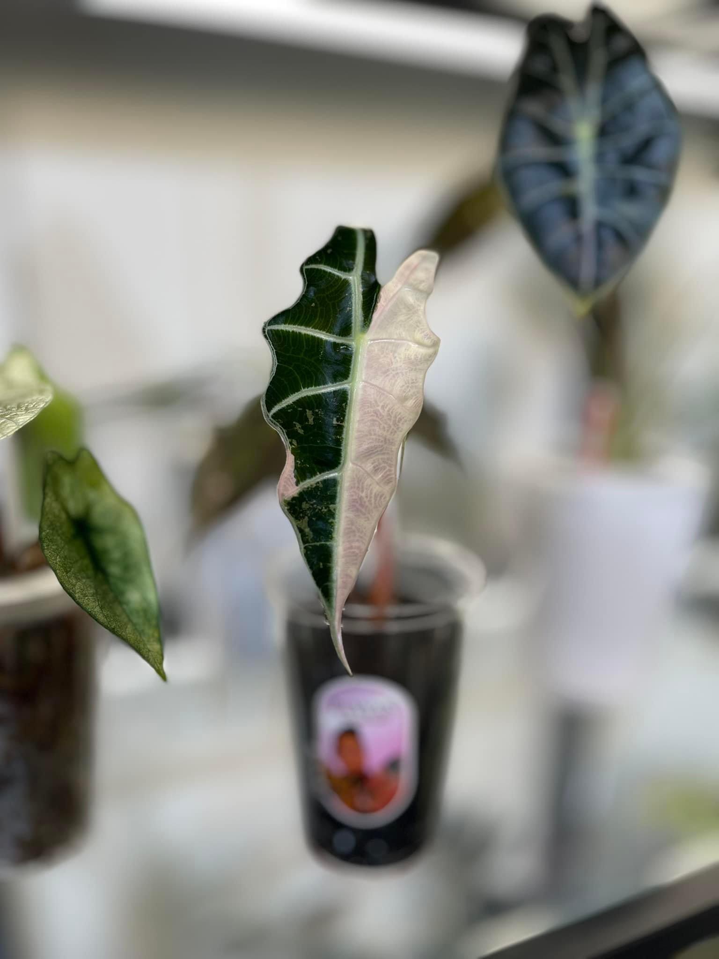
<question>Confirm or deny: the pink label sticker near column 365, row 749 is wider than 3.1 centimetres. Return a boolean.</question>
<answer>True</answer>
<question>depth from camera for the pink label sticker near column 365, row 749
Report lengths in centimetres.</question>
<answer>47.9 centimetres</answer>
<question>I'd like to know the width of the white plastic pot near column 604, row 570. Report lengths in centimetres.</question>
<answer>8.2 centimetres</answer>
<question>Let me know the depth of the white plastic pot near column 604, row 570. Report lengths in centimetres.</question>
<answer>59.6 centimetres</answer>
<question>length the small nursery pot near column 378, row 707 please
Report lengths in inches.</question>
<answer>5.4 inches</answer>
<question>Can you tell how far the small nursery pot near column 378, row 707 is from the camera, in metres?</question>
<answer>0.476 metres</answer>
